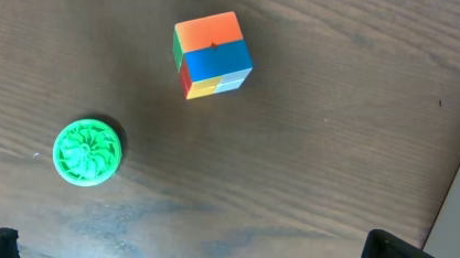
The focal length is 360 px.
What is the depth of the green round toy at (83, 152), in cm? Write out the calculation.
Real span ≈ 5.1 cm
Endpoints: (53, 152), (121, 152)
Apparent span = 121 - 53 = 68 px
Distance from the camera = focal length * real span / apparent span = 360 * 5.1 / 68 = 27.0 cm
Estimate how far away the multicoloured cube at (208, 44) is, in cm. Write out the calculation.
Real span ≈ 6.3 cm
Endpoints: (202, 18), (221, 92)
Apparent span = sqrt((221 - 202)^2 + (92 - 18)^2) = 76 px
Distance from the camera = focal length * real span / apparent span = 360 * 6.3 / 76 = 29.8 cm
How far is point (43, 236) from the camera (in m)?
0.281
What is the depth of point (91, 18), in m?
0.322
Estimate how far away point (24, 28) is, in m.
0.314
